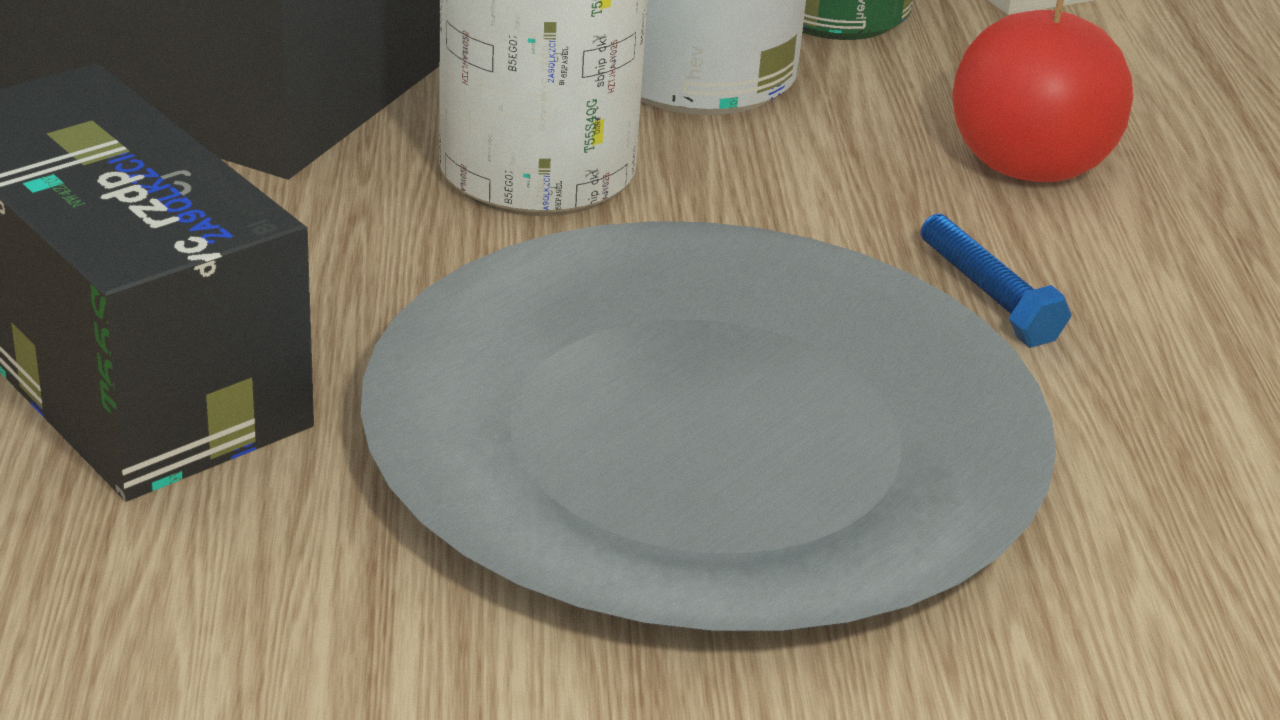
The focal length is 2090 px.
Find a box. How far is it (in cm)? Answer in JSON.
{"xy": [145, 286], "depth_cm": 57.9}
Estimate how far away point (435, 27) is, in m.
0.84
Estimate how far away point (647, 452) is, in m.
0.64
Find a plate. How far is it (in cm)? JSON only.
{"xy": [708, 426], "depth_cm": 65.5}
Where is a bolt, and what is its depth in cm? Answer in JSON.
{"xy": [1000, 283], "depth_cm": 72.0}
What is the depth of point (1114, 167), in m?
0.82
